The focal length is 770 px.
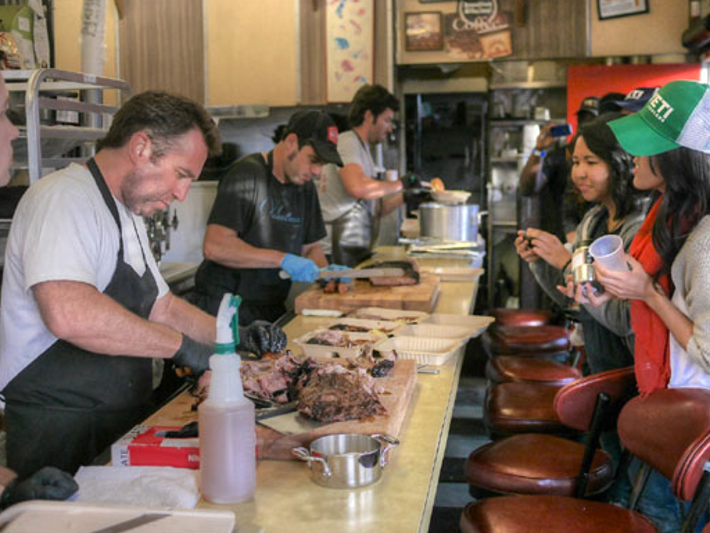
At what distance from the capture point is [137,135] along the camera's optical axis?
2.20 m

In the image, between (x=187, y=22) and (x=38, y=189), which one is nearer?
(x=38, y=189)

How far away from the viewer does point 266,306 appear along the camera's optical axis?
3900mm

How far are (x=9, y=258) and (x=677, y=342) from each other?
187cm

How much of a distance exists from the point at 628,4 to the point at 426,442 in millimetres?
6663

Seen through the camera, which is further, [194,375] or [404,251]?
[404,251]

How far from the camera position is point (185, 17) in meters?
7.61

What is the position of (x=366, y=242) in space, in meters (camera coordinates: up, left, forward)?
(0.17, -0.08, 5.29)

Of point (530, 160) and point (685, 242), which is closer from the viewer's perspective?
point (685, 242)

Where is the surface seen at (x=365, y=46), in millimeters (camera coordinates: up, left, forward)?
(2097, -99, 7299)

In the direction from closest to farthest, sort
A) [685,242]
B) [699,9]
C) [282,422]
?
[282,422] → [685,242] → [699,9]

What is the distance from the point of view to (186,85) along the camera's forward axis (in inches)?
302

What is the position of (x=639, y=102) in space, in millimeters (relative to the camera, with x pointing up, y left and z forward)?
(692, -1199, 3236)

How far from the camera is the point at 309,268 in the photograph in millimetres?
3687

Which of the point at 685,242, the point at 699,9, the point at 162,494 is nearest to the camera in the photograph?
the point at 162,494

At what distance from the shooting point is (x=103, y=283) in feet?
7.08

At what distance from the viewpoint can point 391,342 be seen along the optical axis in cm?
266

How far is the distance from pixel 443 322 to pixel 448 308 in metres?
0.53

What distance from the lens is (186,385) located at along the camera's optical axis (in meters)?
2.31

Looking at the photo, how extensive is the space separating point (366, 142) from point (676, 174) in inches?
134

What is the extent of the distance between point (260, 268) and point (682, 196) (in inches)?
82.7

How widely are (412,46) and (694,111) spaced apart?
5972 mm

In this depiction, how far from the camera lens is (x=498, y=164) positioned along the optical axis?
26.7 ft
